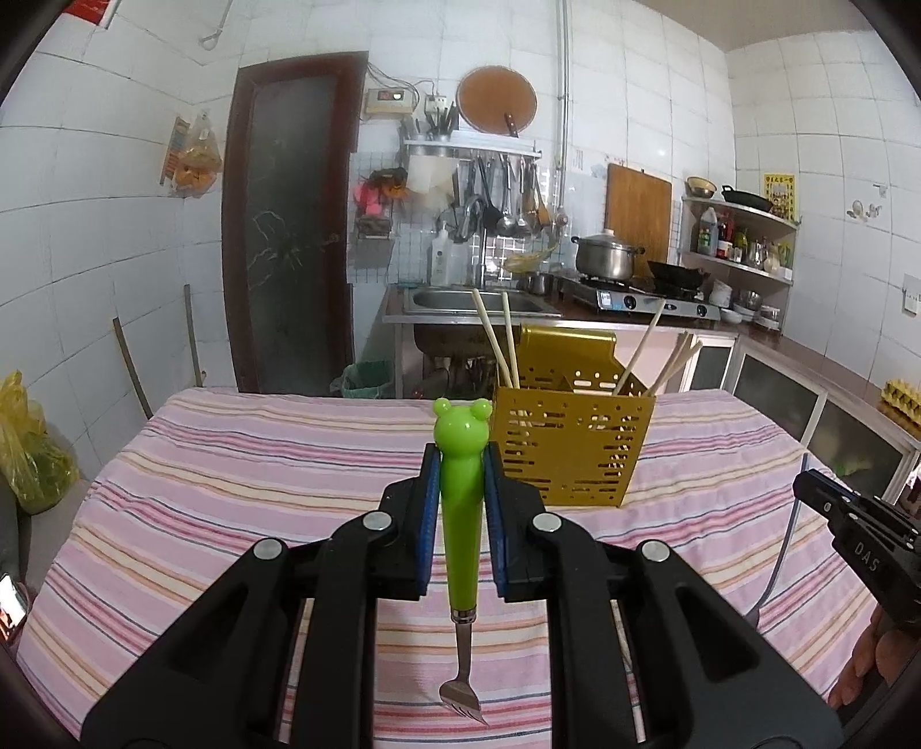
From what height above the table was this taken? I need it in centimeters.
It's 25.7 cm up.
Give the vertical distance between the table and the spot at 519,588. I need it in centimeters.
Its height is 19.0 cm.
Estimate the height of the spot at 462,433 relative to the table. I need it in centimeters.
Its height is 19.2 cm.
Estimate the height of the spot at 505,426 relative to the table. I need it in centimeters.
It's 8.5 cm up.
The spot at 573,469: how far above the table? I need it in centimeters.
Its height is 4.1 cm.
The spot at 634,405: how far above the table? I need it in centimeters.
Its height is 11.5 cm.
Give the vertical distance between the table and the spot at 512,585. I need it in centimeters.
Its height is 19.1 cm.
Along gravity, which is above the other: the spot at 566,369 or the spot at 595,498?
It's the spot at 566,369.
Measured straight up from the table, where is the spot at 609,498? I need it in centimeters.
It's 0.0 cm up.
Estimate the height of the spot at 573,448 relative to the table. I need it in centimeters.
Its height is 6.6 cm.
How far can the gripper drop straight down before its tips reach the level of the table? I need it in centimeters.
The drop is 17.3 cm.
